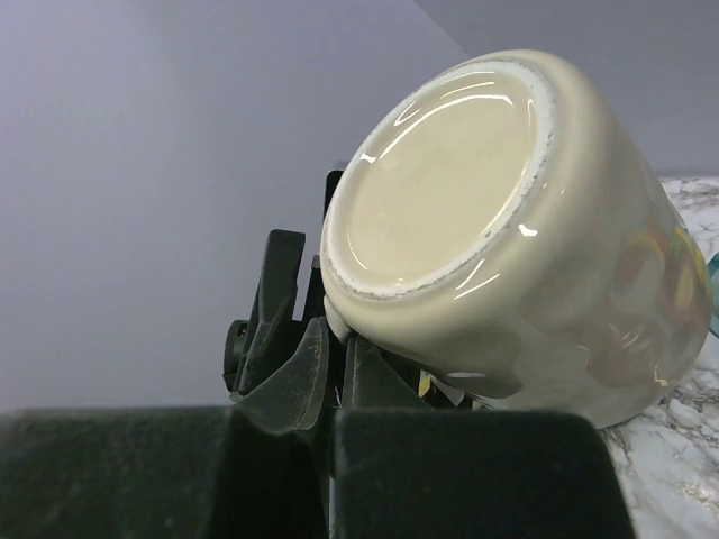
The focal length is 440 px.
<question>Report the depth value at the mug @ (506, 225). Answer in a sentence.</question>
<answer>That's 9.3 cm.</answer>
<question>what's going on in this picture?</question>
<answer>a dark robotic gripper is up close to a glossy cream ceramic cup that's tipped so its base faces the camera, with a marble-patterned surface behind it.</answer>
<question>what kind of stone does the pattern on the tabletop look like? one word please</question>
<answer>marble</answer>
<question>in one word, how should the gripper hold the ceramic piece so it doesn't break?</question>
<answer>gently</answer>
